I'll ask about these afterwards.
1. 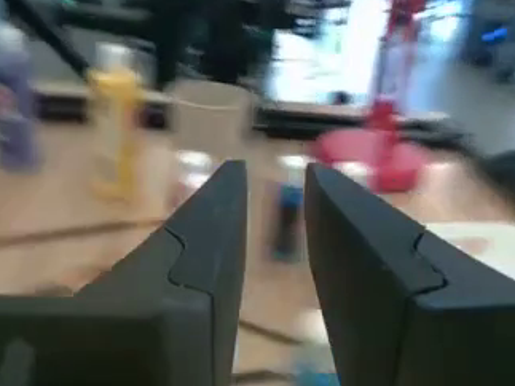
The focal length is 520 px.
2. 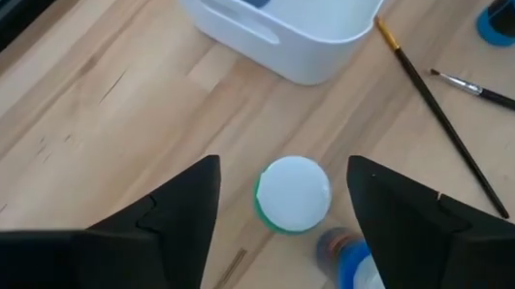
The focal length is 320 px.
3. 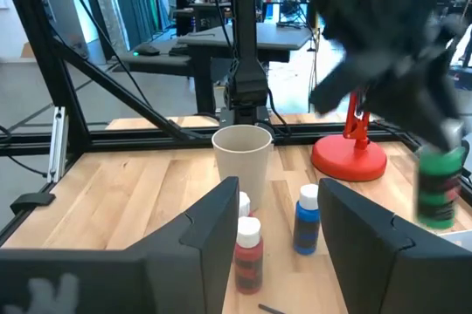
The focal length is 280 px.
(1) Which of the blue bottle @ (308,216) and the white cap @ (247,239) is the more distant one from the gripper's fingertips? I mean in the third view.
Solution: blue bottle
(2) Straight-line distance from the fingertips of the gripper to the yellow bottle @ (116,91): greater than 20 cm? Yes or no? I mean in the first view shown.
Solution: Yes.
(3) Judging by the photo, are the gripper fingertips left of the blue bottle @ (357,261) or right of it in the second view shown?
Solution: left
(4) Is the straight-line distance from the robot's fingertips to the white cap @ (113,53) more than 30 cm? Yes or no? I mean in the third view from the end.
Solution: Yes.
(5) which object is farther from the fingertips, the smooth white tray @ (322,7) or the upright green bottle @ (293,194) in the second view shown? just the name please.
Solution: smooth white tray
